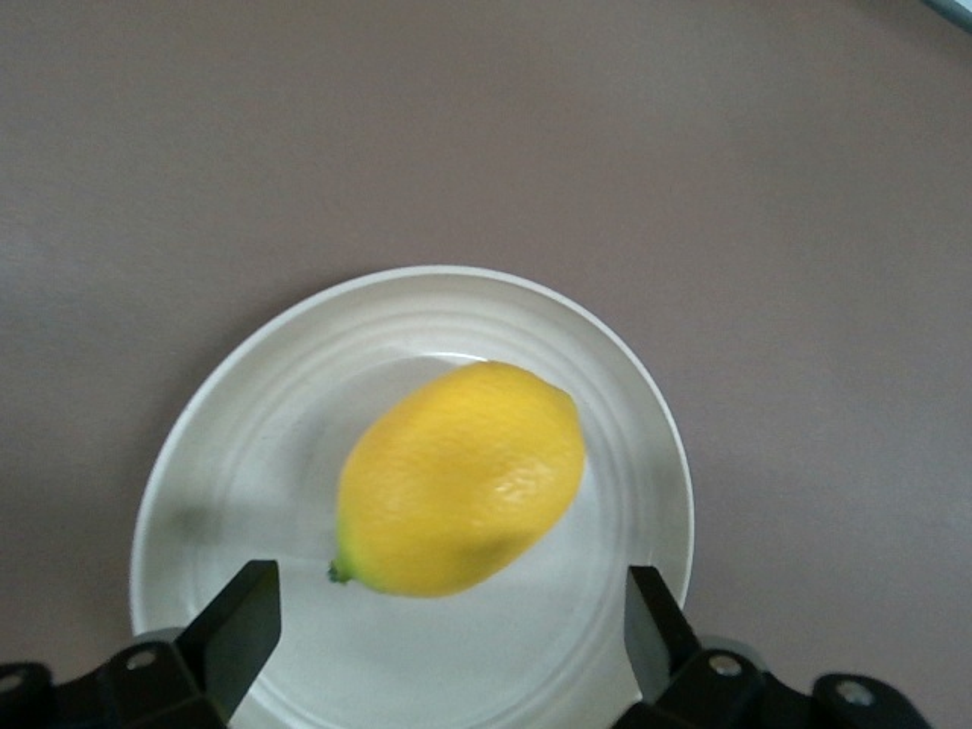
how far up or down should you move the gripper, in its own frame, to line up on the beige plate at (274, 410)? Up 1.9 in
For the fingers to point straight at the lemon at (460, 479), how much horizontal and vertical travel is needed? Right 0.1 in / up 1.3 in
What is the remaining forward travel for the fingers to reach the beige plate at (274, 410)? 1.1 in
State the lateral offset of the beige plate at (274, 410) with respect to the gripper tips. Left 2.3 in
